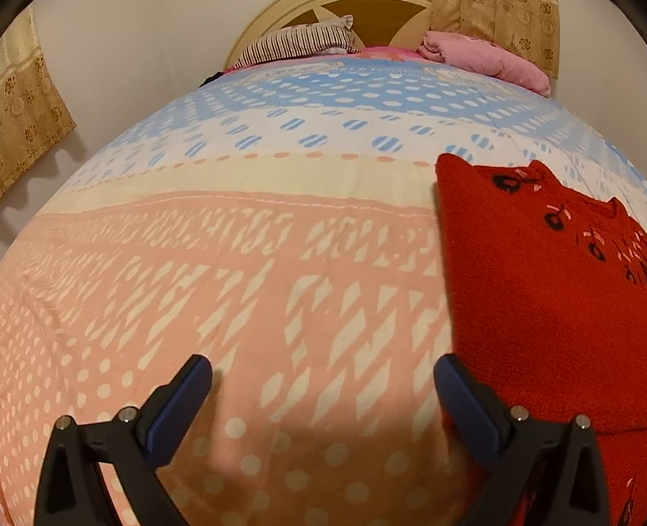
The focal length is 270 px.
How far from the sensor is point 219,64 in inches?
52.83

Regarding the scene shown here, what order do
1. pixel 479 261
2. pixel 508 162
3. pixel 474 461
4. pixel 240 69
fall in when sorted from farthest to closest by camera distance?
pixel 240 69, pixel 508 162, pixel 479 261, pixel 474 461

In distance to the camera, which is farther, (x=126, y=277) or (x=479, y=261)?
(x=126, y=277)

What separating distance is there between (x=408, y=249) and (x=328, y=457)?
4.60 inches

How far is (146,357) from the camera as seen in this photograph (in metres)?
0.117

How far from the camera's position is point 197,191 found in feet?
0.707

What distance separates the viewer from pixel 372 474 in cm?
7.7

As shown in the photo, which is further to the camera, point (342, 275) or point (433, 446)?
point (342, 275)

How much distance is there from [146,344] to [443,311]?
0.530ft

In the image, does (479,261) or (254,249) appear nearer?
(479,261)

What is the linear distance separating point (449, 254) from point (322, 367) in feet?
0.284

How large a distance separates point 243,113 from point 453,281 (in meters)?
0.376

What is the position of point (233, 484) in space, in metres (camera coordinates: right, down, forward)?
(-0.036, 0.089, 0.076)

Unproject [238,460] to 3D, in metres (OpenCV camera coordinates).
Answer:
(-0.035, 0.080, 0.084)

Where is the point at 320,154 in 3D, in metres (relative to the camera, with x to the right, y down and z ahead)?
(-0.002, -0.100, 0.234)

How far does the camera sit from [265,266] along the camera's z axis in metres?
0.152

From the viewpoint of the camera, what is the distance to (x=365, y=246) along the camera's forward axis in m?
0.155

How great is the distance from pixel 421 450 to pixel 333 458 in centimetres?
3.5

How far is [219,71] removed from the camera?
1.381m

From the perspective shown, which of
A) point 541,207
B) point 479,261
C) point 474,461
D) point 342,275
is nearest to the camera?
point 474,461

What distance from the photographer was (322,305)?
132mm

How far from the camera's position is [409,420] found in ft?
0.295

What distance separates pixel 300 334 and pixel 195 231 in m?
0.116
